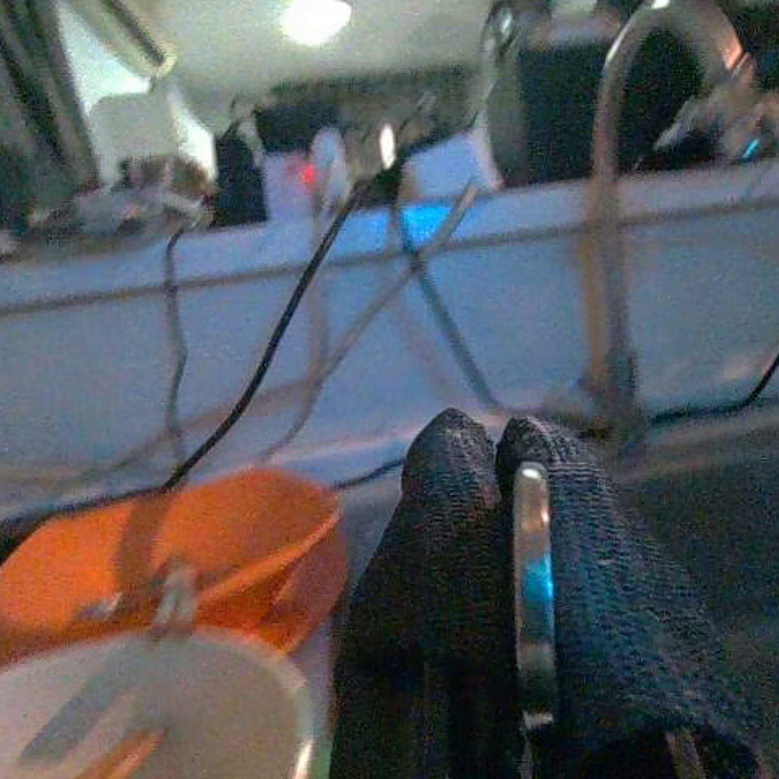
End to end, the thin metal utensil spans about 27 mm.
